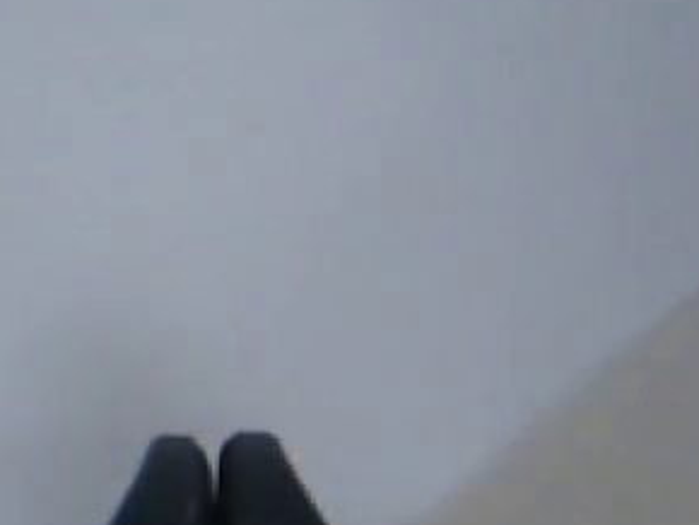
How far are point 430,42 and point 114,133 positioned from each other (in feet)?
0.536

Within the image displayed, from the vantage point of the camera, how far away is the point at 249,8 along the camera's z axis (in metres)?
0.572

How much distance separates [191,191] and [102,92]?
0.219 feet

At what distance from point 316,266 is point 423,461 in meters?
0.125

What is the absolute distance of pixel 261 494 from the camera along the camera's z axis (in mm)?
103

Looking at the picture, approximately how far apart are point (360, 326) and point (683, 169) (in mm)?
186

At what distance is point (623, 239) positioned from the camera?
64.5cm

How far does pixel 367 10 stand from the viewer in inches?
22.98

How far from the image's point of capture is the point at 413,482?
0.657m

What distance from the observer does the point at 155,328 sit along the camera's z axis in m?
0.607

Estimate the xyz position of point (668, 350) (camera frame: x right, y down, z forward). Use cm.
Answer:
(17.6, 4.8, 69.2)

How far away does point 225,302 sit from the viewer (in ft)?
2.006

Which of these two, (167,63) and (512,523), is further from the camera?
(512,523)

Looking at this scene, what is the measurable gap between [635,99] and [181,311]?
256mm

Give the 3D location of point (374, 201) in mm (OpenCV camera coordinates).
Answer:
(13, -32, 612)

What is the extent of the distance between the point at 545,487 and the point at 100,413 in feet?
0.817

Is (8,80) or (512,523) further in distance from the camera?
(512,523)

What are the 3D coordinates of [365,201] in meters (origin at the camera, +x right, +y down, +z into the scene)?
(0.008, -0.032, 0.611)

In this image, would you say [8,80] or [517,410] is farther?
[517,410]

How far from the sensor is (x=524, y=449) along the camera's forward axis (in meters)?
0.675

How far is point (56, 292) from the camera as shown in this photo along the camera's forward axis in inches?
23.33
